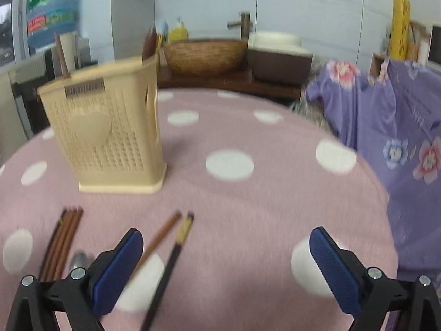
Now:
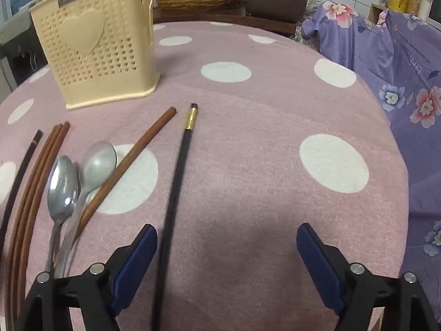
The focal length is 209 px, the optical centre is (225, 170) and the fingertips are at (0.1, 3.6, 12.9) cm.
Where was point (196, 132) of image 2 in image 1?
[198, 244]
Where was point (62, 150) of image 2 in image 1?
[77, 239]
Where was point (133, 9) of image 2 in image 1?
[138, 110]
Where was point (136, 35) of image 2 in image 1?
[142, 134]
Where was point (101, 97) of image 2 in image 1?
[112, 185]
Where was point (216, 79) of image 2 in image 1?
[219, 175]
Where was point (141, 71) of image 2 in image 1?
[148, 167]
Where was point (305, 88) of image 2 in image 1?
[304, 180]
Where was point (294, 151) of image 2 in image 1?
[287, 258]
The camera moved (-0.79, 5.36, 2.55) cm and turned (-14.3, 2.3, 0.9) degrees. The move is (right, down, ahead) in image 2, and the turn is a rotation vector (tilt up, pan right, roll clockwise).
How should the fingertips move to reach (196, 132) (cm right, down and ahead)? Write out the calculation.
Same point in image 1: (198, 244)
Lens distortion: small
Without the rotation = (198, 244) rotated by (14.3, -2.3, -0.9) degrees = (192, 190)
Disparity in y = 190 − 132 = 58 px
Pixels from centre = 190 − 170 = 20 px
Depth = (focal length × move down − pixels from centre × move ahead) ÷ disparity = (209 × 5.36 − 20 × 2.55) ÷ 58 = (1120.24 − 51) ÷ 58 = 1069.24 ÷ 58 = 18.4 cm
Right of the camera = (x − centre x) × depth ÷ focal length = (196 − 225) × 18.4 ÷ 209 = -2.6 cm
Down from the camera = (y − centre y) × depth ÷ focal length = (132 − 170) × 18.4 ÷ 209 = -3.3 cm
Offset = (right, down, depth) − fingertips = (-2.6, -3.3, 18.4) − (0.1, 3.6, 12.9) = (-2.7, -6.9, 5.5) cm
Would the fingertips close on that exact spot? no
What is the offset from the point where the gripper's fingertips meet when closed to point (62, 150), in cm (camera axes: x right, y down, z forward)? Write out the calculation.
Same point in image 1: (77, 239)
Lens distortion: too large to triangulate
Depth ≈ 17.0 cm
Right of the camera ≈ -17.1 cm
Down from the camera ≈ -2.0 cm
Offset = (right, down, depth) − fingertips = (-17.1, -2.0, 17.0) − (0.1, 3.6, 12.9) = (-17.2, -5.6, 4.1) cm
Would the fingertips close on that exact spot? no
